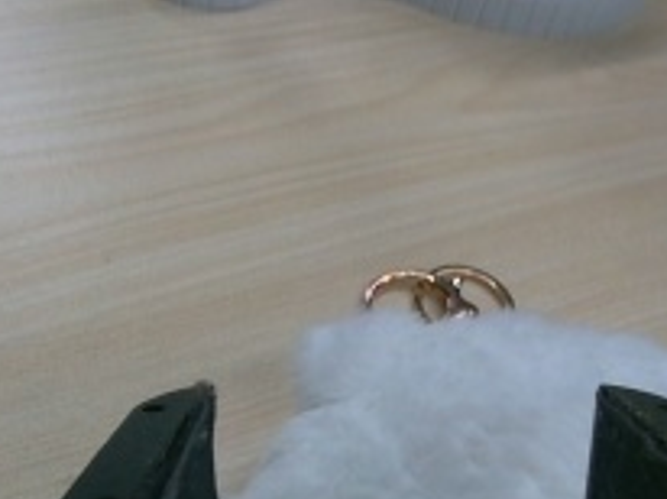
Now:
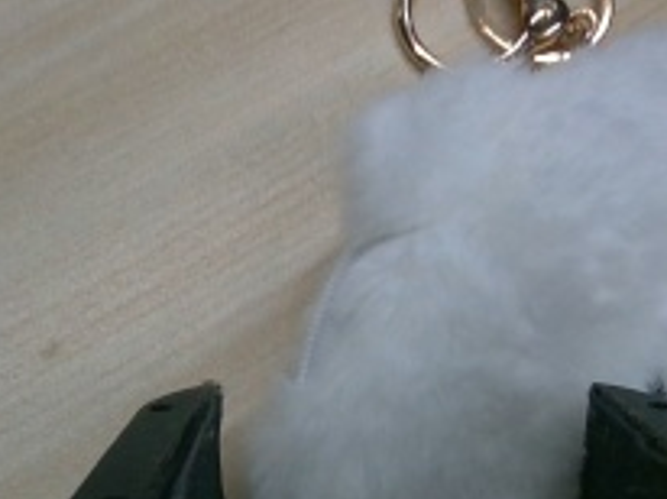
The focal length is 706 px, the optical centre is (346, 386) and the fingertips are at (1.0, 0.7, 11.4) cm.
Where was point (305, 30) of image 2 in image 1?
[296, 307]
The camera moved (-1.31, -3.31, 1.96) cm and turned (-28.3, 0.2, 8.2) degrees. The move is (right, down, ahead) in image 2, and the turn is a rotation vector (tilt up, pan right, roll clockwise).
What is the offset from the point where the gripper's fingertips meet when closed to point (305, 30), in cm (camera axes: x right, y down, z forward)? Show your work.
Match in image 1: (296, 307)
Lens distortion: small
Corrected for the turn = (296, 307) rotated by (28.3, -0.2, -8.2) degrees = (241, -90)
Parallax in y = -90 - 30 = -120 px
Pixels from centre = -90 - 386 = -476 px
Depth = (focal length * move down - pixels from centre * move ahead) / parallax = (706 * (-3.31) - (-476) * 1.96) / (-120) = (-2336.86 - (-932.96)) / (-120) = -1403.9 / (-120) = 11.7 cm
Right of the camera = (x - centre x) * depth / focal length = (305 - 346) * 11.7 / 706 = -0.7 cm
Down from the camera = (y - centre y) * depth / focal length = (30 - 386) * 11.7 / 706 = -5.9 cm
From the fingertips = (right, down, depth) - fingertips = (-0.7, -5.9, 11.7) - (1.0, 0.7, 11.4) = (-1.7, -6.6, 0.3) cm
Between the fingers? no
